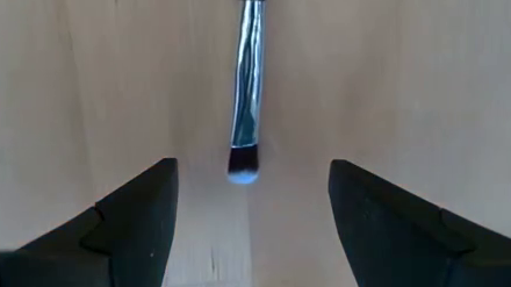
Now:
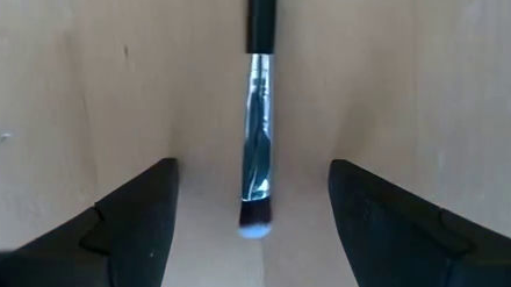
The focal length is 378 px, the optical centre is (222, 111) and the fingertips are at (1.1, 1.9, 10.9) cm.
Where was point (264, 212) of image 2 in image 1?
[252, 159]
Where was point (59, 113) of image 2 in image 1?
[44, 58]
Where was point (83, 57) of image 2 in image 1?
[68, 0]
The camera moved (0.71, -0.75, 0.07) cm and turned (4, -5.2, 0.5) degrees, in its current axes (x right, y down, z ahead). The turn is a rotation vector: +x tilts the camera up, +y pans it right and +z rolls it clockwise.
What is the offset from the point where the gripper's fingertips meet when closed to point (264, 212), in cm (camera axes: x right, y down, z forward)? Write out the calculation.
In image 1: (252, 159)
Lens distortion: small
With the camera's turn undone = (252, 159) rotated by (-4, 5.2, -0.5) degrees = (288, 186)
Shift in y = 186 - 212 = -26 px
Pixels from centre = 186 - 111 = 75 px
Depth = (focal length × move down - pixels from centre × move ahead) / shift = (378 × (-0.75) - 75 × 0.07) / (-26) = (-283.5 - 5.25) / (-26) = -288.75 / (-26) = 11.1 cm
Right of the camera = (x - centre x) × depth / focal length = (264 - 222) × 11.1 / 378 = 1.2 cm
Down from the camera = (y - centre y) × depth / focal length = (212 - 111) × 11.1 / 378 = 3.0 cm
From the fingertips = (right, down, depth) - fingertips = (1.2, 3.0, 11.1) - (1.1, 1.9, 10.9) = (0.1, 1.1, 0.2) cm
Would closing now pinch that exact spot? maybe
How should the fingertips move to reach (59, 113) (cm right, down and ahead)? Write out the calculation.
In image 1: (44, 58)
Lens distortion: small
With the camera's turn undone = (44, 58) rotated by (-4, 5.2, -0.5) degrees = (85, 88)
Shift in x = 85 - 59 = 26 px
Pixels from centre = 85 - 222 = -137 px
Depth = (focal length × move right - pixels from centre × move ahead) / shift = (378 × 0.71 - (-137) × 0.07) / 26 = (268.38 - (-9.59)) / 26 = 277.97 / 26 = 10.7 cm
Right of the camera = (x - centre x) × depth / focal length = (59 - 222) × 10.7 / 378 = -4.6 cm
Down from the camera = (y - centre y) × depth / focal length = (113 - 111) × 10.7 / 378 = 0.1 cm
From the fingertips = (right, down, depth) - fingertips = (-4.6, 0.1, 10.7) - (1.1, 1.9, 10.9) = (-5.7, -1.8, -0.2) cm
Would closing now pinch that exact spot? no
